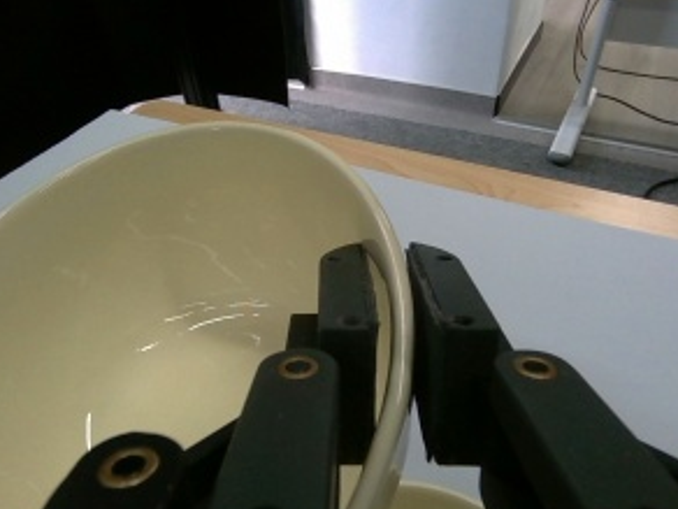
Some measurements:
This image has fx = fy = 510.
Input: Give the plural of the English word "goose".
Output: Geese
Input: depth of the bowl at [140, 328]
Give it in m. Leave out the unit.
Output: 0.189
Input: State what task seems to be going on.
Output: Picking up or moving a bowl
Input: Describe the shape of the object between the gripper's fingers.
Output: Round and hollow, with a curved rim
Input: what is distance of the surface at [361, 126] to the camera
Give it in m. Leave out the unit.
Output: 1.929
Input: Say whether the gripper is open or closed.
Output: The gripper is closed on the rim of a bowl.
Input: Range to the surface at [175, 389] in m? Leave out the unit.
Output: 0.182
